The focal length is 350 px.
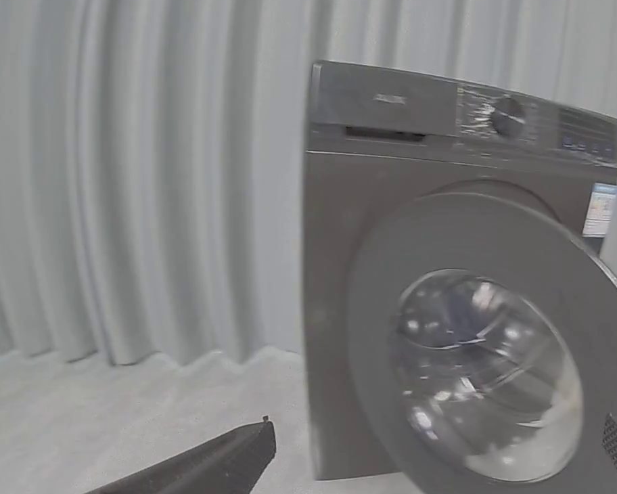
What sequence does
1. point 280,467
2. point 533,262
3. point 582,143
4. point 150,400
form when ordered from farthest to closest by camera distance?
1. point 150,400
2. point 280,467
3. point 582,143
4. point 533,262

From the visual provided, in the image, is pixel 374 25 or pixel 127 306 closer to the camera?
pixel 374 25

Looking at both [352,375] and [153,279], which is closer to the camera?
[352,375]

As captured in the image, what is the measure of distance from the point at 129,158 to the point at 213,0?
48.7 centimetres

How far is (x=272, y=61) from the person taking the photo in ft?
3.081

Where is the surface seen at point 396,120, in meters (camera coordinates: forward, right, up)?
(0.466, 0.115, 0.178)

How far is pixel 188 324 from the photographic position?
1160 millimetres

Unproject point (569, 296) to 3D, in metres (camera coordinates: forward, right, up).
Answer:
(0.240, 0.216, -0.044)

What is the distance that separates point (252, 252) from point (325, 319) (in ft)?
1.939

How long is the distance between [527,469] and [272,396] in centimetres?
81.9

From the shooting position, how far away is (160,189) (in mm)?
1000

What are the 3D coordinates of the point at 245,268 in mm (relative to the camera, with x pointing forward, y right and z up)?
(1128, -195, -67)

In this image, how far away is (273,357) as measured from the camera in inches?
47.88

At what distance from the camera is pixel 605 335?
0.212 metres

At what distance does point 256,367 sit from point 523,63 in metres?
1.345

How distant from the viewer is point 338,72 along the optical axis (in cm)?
45.6

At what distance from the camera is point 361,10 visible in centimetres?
86.3

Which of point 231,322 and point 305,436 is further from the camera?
point 231,322

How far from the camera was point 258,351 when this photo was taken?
48.53 inches

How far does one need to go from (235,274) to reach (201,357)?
0.346 meters

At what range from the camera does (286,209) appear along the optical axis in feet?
3.432

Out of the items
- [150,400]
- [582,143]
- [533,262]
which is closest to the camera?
[533,262]

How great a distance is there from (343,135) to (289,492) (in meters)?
0.751
